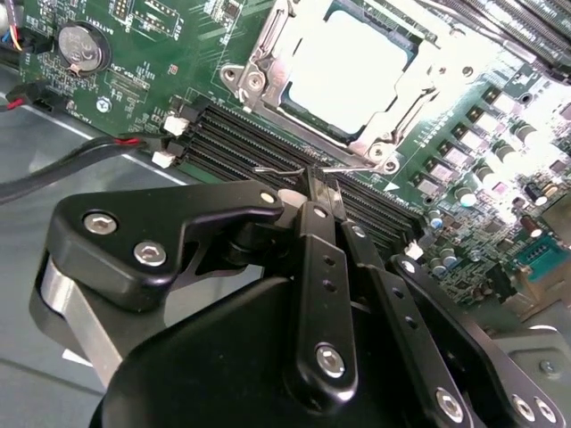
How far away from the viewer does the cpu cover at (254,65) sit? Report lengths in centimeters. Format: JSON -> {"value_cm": 16.0}
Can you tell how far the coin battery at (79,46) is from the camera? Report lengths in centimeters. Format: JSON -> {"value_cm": 16.2}
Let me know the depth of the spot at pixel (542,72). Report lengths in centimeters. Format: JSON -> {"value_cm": 15.5}
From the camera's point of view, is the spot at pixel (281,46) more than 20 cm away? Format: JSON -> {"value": false}
